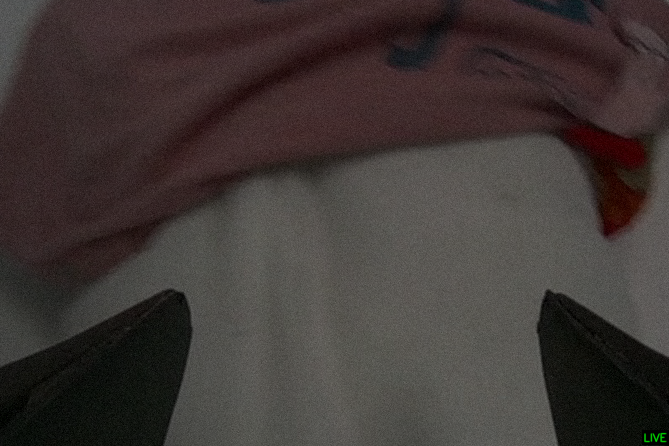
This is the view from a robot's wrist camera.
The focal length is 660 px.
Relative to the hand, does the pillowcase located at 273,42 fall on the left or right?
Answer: left
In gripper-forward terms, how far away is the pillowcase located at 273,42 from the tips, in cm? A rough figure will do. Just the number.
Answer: 18
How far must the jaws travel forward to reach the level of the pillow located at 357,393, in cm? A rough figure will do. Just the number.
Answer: 3
